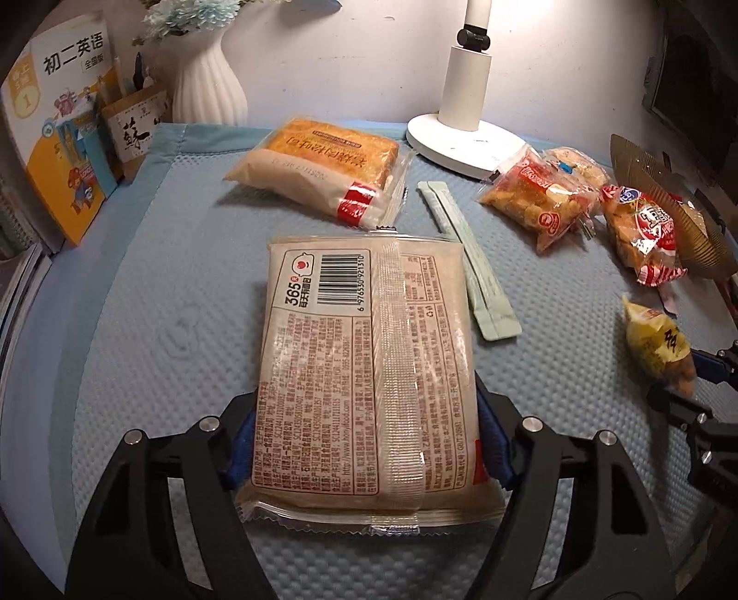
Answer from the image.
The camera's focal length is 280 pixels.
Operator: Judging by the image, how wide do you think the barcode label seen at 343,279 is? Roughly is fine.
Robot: 2 centimetres
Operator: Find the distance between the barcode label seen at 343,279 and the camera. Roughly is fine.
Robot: 12 centimetres
